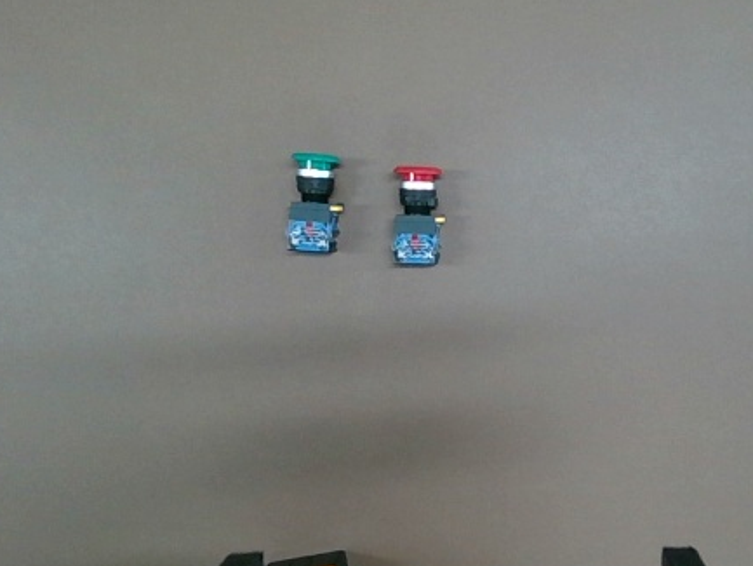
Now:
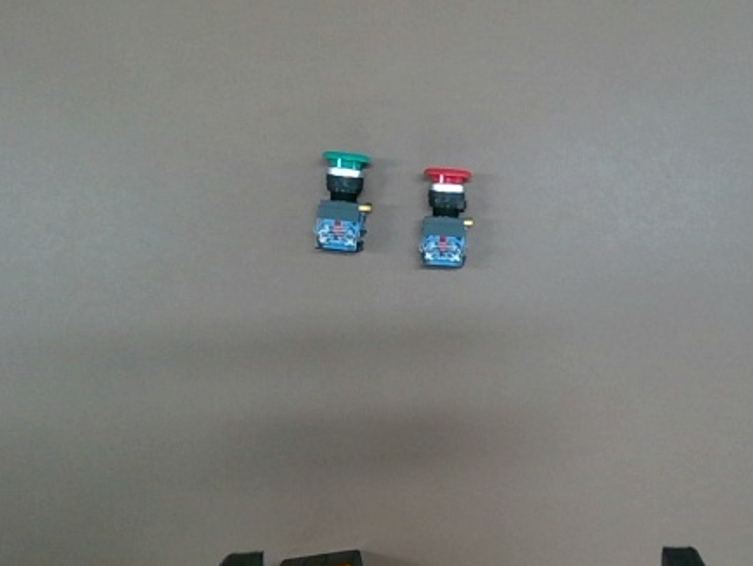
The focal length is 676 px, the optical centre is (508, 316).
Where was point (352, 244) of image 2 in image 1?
[324, 245]
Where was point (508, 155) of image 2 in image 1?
[478, 151]
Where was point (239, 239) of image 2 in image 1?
[212, 244]
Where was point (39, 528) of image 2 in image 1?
[24, 539]
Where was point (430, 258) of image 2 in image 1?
[403, 257]
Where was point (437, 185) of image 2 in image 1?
[407, 183]
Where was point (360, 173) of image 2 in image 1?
[331, 173]
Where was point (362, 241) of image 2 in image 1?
[335, 241]
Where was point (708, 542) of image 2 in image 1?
[693, 532]
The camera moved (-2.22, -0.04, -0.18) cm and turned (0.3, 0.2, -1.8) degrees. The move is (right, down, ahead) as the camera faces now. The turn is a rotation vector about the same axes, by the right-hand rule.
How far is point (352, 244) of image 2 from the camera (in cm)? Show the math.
Match in image 1: (324, 245)
Lens distortion: small
Corrected for the turn = (324, 245) rotated by (-0.3, -0.2, 1.8) degrees = (324, 243)
Disparity in x = 324 − 352 = -28 px
Pixels from centre = 324 − 508 = -184 px
Depth = (focal length × move right − pixels from centre × move ahead) / disparity = (676 × (-2.22) − (-184) × (-0.18)) / (-28) = (-1500.72 − 33.12) / (-28) = -1533.84 / (-28) = 54.8 cm
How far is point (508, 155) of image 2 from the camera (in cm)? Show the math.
Match in image 1: (478, 151)
Lens distortion: small
Corrected for the turn = (478, 151) rotated by (-0.3, -0.2, 1.8) degrees = (481, 154)
Disparity in x = 481 − 508 = -27 px
Pixels from centre = 481 − 508 = -27 px
Depth = (focal length × move right − pixels from centre × move ahead) / disparity = (676 × (-2.22) − (-27) × (-0.18)) / (-27) = (-1500.72 − 4.86) / (-27) = -1505.58 / (-27) = 55.8 cm
